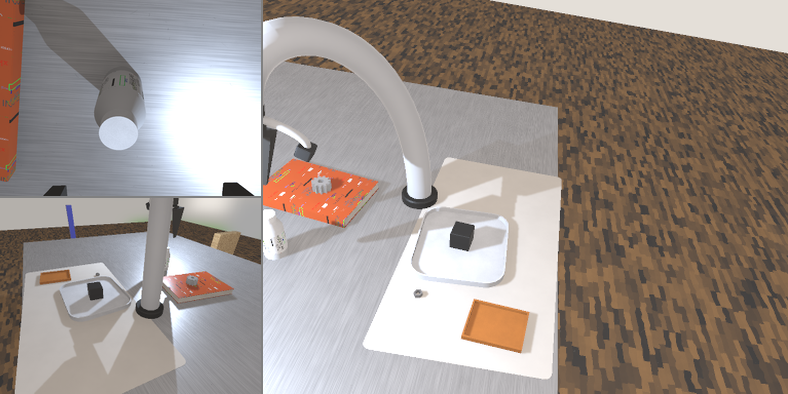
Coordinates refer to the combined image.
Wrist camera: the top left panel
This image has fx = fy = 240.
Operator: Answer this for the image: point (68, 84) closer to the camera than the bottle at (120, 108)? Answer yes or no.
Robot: No
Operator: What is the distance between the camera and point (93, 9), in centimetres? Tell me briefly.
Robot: The camera sees point (93, 9) at a depth of 24.7 cm.
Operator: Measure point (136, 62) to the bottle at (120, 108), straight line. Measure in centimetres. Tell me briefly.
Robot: The distance of point (136, 62) from the bottle at (120, 108) is about 9.4 cm.
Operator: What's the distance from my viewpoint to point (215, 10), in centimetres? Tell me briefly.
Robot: Seen from the camera, point (215, 10) lies at a depth of 24.8 cm.
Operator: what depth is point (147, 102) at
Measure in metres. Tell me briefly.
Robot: Point (147, 102) appears at a camera distance of 0.289 m.
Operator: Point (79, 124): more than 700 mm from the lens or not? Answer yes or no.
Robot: No
